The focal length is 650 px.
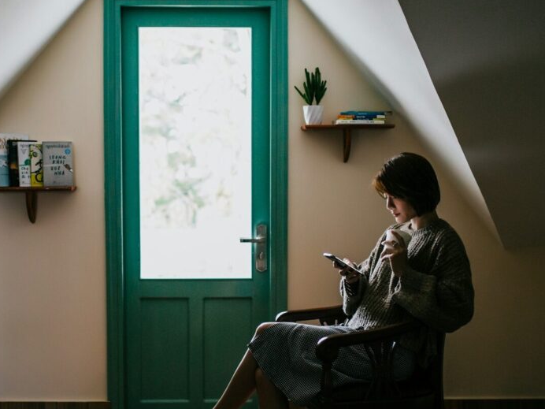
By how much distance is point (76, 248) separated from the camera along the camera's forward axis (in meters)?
3.38

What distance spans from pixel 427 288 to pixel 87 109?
1955 millimetres

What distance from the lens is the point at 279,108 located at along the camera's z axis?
11.3 feet

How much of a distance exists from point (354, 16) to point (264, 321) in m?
1.67

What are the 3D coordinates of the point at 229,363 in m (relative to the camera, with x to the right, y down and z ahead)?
(-0.24, 0.88, 3.56)

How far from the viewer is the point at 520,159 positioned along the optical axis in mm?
2999

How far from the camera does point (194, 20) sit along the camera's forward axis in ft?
11.4

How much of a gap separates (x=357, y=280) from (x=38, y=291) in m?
1.74

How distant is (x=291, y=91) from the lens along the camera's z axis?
3.47 meters

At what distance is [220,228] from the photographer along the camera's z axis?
11.6 ft

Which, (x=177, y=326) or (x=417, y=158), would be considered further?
(x=177, y=326)

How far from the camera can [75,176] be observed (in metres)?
3.35

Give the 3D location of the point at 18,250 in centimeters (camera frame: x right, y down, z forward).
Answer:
(-136, 25, 335)

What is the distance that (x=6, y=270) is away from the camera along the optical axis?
3.35 meters

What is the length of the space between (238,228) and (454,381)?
4.73 ft

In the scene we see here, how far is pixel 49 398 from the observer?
11.2ft

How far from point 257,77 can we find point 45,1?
1194mm

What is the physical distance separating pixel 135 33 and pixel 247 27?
0.61m

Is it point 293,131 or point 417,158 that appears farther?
point 293,131

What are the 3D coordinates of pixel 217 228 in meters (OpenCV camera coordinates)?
(-0.30, 0.13, 3.54)

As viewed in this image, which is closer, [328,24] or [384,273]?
[384,273]
